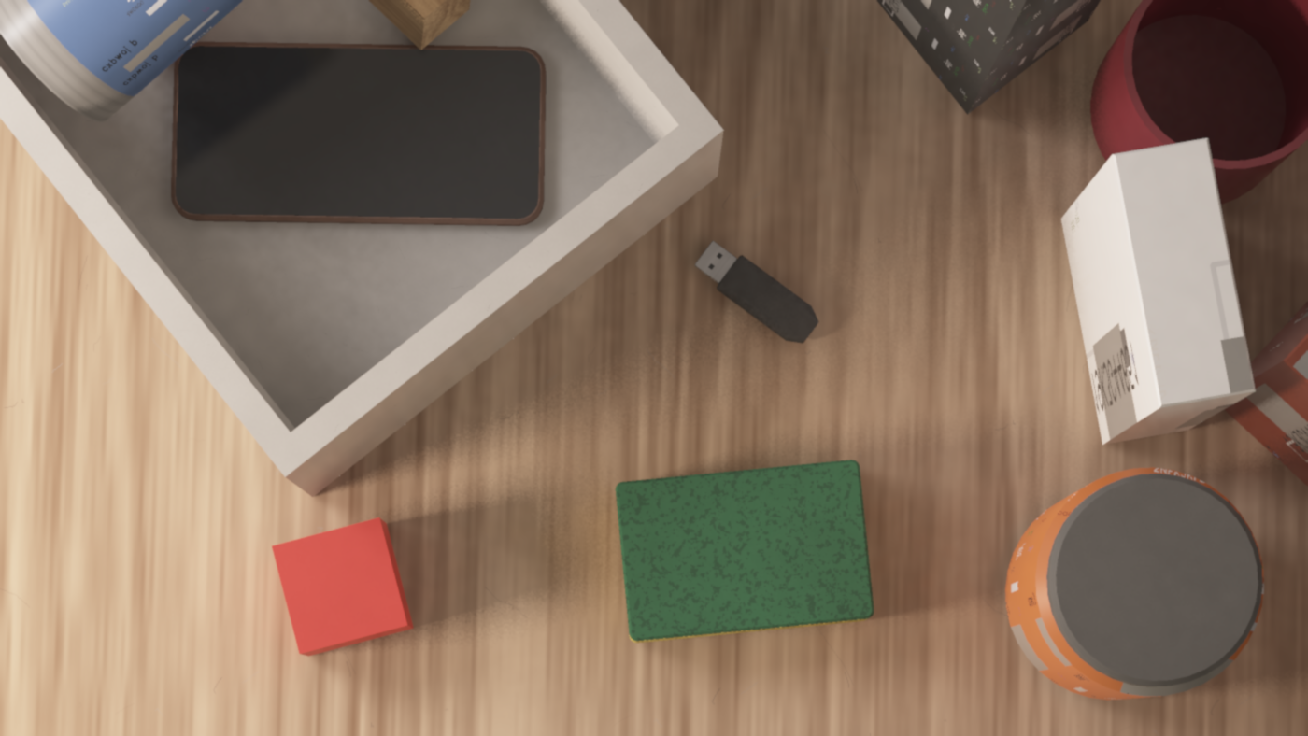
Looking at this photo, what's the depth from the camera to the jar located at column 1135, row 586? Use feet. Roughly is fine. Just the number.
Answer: 5
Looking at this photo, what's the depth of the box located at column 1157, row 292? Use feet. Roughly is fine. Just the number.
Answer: 5
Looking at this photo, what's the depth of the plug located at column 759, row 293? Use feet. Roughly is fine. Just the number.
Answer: 5
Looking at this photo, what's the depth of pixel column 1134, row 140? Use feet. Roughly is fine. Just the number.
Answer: 5
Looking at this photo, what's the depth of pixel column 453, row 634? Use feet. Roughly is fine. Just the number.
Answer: 5
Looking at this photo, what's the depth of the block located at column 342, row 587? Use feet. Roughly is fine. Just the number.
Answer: 5
